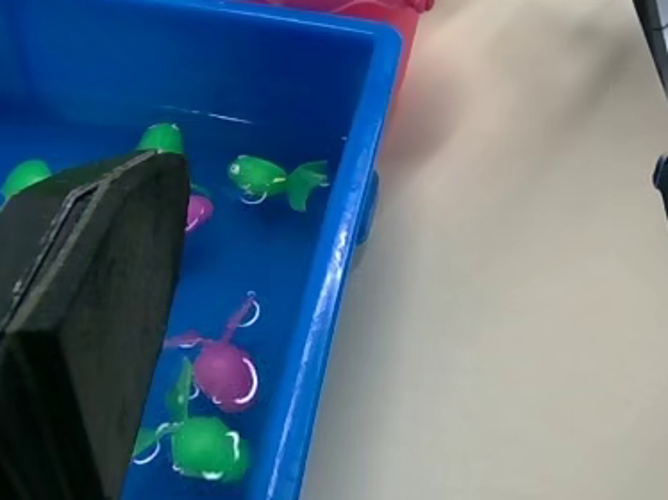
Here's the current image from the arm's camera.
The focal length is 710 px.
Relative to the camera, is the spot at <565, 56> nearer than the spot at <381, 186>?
No.
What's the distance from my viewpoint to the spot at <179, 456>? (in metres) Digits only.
0.211
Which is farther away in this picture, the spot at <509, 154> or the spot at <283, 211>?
spot at <509, 154>
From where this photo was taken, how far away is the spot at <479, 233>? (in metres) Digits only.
0.298
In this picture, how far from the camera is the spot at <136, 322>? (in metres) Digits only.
0.079
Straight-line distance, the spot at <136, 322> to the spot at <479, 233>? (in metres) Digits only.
0.235
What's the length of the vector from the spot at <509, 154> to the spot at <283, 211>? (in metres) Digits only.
0.119
